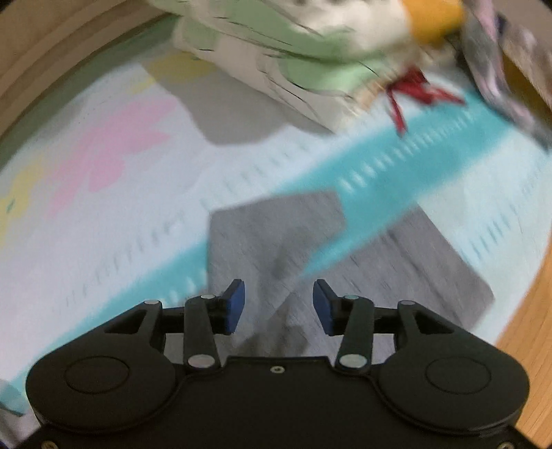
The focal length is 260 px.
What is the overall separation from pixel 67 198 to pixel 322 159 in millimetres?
470

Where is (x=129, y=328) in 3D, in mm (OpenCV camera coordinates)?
(-53, 35, 75)

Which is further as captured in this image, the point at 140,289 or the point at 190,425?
the point at 140,289

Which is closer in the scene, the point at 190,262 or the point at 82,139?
the point at 190,262

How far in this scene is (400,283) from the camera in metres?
0.21

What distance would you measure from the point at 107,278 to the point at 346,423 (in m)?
0.35

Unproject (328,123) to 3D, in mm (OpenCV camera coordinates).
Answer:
(65, -135, 304)

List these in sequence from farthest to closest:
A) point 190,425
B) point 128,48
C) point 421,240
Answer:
point 128,48 → point 421,240 → point 190,425

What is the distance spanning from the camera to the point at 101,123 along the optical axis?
0.47 metres

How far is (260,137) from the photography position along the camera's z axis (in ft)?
1.12

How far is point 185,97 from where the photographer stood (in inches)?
17.31

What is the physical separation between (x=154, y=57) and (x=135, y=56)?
146 mm

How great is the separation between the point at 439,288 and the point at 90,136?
699mm

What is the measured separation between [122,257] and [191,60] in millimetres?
517

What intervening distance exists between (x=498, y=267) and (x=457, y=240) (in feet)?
0.21

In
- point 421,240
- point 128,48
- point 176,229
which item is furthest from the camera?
point 128,48

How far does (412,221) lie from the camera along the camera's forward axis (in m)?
0.24

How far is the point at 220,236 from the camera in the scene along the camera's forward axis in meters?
0.26

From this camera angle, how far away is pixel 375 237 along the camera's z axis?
0.765ft

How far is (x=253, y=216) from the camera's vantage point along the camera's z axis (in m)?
0.26

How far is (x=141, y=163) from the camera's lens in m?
0.37

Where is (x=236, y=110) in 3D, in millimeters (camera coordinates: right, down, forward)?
(-68, -196, 387)

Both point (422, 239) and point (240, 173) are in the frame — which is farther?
point (240, 173)
